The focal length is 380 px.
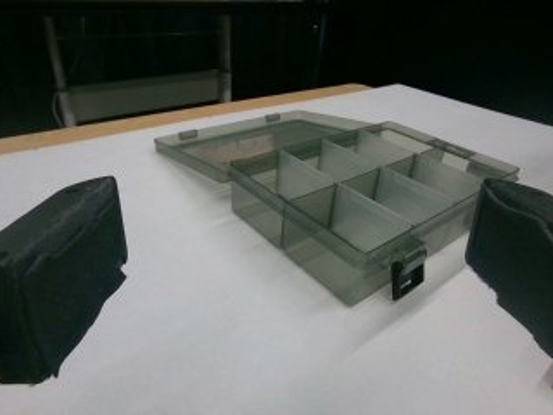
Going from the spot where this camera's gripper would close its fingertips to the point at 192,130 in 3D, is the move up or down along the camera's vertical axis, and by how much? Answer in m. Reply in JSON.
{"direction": "up", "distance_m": 0.079}

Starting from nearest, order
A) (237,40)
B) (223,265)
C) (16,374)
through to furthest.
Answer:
(16,374), (223,265), (237,40)

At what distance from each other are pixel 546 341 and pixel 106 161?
0.373 metres

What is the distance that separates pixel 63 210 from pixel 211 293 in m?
0.163

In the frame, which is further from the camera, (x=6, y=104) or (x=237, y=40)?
(x=237, y=40)

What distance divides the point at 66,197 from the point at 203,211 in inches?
8.85

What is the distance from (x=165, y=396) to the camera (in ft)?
0.546

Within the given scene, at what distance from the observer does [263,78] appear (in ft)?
8.633

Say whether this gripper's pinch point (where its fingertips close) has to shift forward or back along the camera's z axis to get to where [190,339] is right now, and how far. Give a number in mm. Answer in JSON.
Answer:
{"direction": "forward", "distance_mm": 86}

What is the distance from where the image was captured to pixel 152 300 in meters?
0.215

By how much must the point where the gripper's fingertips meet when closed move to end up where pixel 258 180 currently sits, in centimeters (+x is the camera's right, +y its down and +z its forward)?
(-1.8, -1.7, 19.3)

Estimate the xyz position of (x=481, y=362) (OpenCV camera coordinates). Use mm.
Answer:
(105, 79, 192)

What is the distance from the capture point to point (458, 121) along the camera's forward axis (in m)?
0.529

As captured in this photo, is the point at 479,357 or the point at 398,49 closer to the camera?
the point at 479,357

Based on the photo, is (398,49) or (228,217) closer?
(228,217)

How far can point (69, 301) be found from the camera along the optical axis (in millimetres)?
65

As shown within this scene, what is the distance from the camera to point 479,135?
1.593 feet

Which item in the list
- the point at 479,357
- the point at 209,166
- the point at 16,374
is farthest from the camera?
the point at 209,166

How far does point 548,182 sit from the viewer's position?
37.6cm

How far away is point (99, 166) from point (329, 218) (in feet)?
0.745

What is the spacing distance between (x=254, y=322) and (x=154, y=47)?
212.9 cm

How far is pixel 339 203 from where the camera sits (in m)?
0.263

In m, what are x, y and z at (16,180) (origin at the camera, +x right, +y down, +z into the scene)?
(-0.228, -0.023, 0.323)

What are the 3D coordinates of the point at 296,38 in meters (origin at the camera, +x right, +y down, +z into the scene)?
(0.135, -1.156, 2.571)

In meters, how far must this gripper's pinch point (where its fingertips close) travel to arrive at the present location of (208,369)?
0.115

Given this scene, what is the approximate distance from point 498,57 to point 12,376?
1.146 meters

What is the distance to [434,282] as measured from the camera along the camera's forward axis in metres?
0.241
